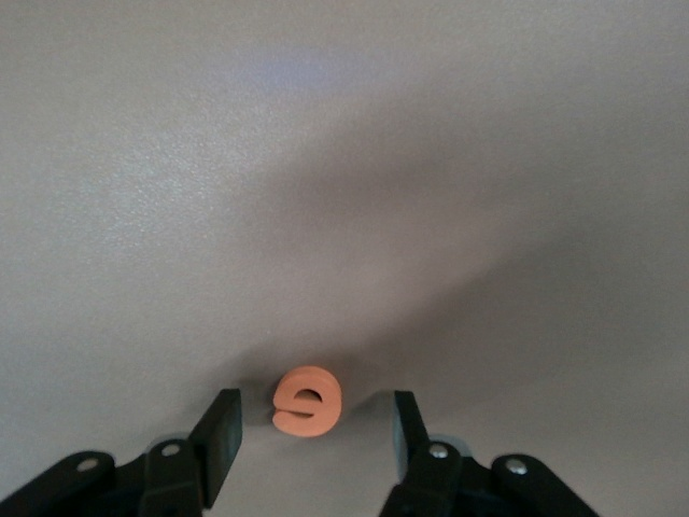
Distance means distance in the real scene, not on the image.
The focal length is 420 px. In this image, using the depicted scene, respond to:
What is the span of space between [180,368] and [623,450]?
0.586 feet

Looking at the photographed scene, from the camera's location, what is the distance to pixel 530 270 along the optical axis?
15.1 cm

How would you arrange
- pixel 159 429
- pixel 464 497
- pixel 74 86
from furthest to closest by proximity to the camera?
pixel 159 429, pixel 74 86, pixel 464 497

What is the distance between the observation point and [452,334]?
0.512 ft

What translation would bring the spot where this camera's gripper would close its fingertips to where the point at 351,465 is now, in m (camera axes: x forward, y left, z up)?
(0.003, -0.013, -0.023)

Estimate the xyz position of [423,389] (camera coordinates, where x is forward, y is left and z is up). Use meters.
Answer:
(0.160, -0.029, -0.050)

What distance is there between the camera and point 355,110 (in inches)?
5.52

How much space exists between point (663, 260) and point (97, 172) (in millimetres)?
205

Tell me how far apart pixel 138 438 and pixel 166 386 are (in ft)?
0.087

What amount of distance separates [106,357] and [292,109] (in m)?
0.116

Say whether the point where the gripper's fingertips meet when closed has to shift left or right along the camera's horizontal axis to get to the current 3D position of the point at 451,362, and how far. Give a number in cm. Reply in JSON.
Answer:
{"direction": "right", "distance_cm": 5.0}

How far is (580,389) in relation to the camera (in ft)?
0.527

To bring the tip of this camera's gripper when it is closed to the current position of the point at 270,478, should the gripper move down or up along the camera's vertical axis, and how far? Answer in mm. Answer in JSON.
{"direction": "down", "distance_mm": 29}

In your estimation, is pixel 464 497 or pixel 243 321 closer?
pixel 464 497

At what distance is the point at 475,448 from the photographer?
165mm

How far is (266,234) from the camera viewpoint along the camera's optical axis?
0.148m

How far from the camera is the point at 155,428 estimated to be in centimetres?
16.4

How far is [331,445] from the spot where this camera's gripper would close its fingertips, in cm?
1.5

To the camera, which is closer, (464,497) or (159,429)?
(464,497)

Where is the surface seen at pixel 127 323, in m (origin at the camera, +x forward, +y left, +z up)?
(0.155, 0.082, -0.024)

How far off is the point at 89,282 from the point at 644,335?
0.683 ft

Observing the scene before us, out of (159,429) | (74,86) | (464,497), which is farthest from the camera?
(159,429)

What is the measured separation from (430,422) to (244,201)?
0.360 feet

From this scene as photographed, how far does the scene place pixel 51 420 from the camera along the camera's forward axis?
16.3cm

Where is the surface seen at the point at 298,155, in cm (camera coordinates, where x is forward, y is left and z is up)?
(14.3, 1.7, 3.6)

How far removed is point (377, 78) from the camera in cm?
13.8

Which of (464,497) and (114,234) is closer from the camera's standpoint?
(464,497)
